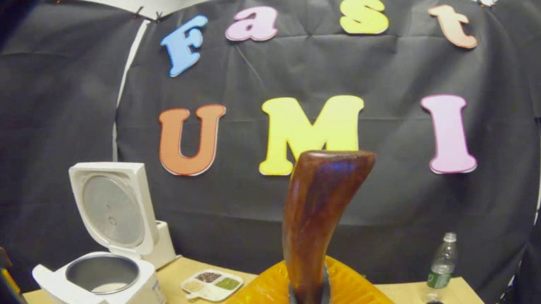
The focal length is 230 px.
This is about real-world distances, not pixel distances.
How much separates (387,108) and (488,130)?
1.284 ft

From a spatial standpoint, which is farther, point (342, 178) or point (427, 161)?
point (427, 161)

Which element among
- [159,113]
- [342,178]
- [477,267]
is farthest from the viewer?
[159,113]

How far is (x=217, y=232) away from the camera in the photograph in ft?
2.490

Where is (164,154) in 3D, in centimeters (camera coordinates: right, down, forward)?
(-42.8, 0.5, 84.7)

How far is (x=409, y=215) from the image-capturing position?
577 mm

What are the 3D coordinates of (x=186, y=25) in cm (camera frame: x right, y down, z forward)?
(-43.6, -70.5, 90.5)

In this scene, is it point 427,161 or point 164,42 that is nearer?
point 427,161

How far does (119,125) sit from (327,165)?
1.129 m

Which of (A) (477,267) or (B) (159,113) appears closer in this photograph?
(A) (477,267)

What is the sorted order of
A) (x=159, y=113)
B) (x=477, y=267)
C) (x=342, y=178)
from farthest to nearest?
(x=159, y=113)
(x=477, y=267)
(x=342, y=178)

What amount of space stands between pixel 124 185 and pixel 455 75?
1013 mm

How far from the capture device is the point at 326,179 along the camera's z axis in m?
0.077

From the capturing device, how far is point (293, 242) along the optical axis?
3.28 inches

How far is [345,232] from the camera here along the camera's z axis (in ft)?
2.091

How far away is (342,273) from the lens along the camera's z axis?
0.102 meters

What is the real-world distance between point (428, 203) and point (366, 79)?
504mm

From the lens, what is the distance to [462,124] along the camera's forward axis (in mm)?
541

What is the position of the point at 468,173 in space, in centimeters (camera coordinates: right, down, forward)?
(62.3, 6.6, 52.4)

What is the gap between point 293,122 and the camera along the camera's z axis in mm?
739

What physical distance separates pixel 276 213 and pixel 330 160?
2.226 feet

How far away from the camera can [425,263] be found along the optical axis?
21.13 inches

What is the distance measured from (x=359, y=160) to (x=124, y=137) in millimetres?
1087
